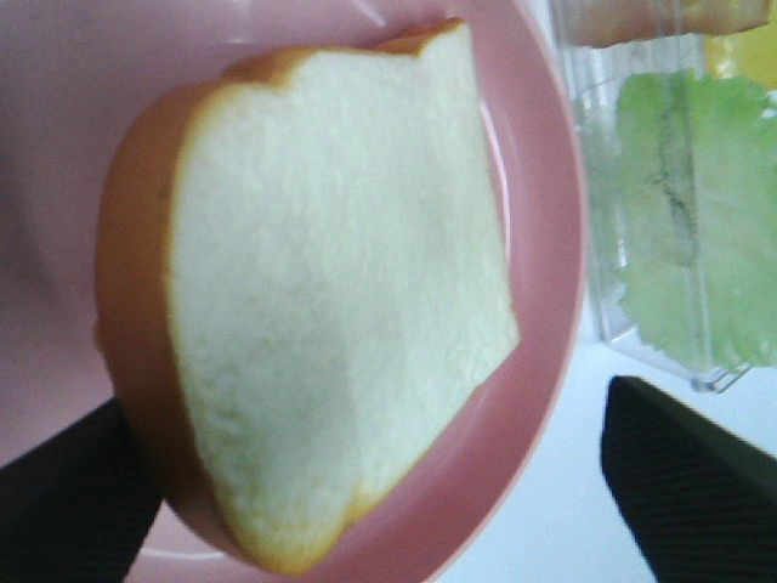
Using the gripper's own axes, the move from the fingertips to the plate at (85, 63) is 6.7 cm left, 6.6 cm up and 4.3 cm forward.
